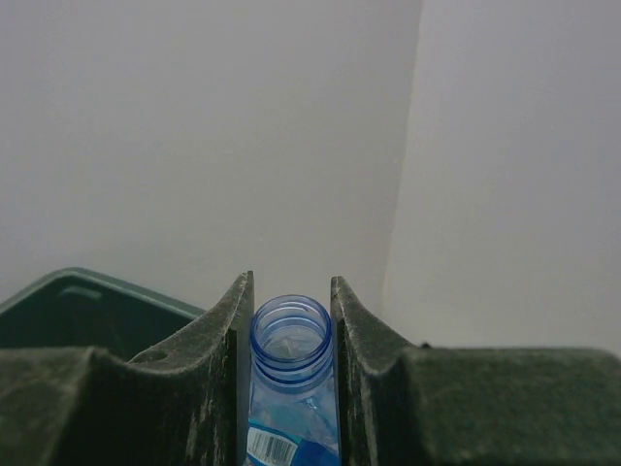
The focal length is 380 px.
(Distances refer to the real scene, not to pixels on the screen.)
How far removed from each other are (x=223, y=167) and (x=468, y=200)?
29.2 cm

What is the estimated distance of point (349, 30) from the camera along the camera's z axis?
0.393m

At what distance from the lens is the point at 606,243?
0.350m

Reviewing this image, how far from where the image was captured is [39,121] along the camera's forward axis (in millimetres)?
285

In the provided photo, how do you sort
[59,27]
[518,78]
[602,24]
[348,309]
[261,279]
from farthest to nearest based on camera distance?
[261,279]
[518,78]
[602,24]
[59,27]
[348,309]

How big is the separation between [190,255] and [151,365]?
1.203 ft

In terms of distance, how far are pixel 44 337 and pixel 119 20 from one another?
0.263 metres

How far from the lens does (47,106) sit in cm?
28.3

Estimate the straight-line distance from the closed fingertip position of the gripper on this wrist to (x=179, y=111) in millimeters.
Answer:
257

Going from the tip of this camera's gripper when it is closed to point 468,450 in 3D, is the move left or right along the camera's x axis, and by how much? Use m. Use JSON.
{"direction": "right", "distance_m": 0.020}

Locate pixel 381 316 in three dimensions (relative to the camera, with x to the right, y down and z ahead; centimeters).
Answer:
(12.4, 14.6, 69.4)

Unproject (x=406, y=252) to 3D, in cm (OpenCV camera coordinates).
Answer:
(14.3, 2.6, 58.8)

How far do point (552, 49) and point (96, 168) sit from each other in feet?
1.370

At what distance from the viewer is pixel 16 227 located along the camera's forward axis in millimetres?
311

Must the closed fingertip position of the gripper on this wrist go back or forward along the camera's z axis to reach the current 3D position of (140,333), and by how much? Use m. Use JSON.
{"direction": "forward", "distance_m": 0.170}

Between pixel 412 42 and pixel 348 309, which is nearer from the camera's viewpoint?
pixel 348 309

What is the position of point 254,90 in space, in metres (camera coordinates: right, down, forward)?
(-0.057, -0.141, 0.368)

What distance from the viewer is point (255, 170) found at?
16.23 inches

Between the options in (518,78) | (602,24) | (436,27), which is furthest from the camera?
(436,27)

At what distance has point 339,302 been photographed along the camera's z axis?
117 millimetres

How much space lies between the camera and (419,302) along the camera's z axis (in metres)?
0.596

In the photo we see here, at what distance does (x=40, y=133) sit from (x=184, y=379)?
31.2 cm

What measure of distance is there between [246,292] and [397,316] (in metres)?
0.570

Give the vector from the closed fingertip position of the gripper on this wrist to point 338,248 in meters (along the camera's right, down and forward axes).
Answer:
(0.041, -0.002, 0.400)

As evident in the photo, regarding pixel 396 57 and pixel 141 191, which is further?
pixel 396 57

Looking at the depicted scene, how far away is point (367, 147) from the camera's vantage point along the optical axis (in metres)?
0.485

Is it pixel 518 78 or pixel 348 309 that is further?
pixel 518 78
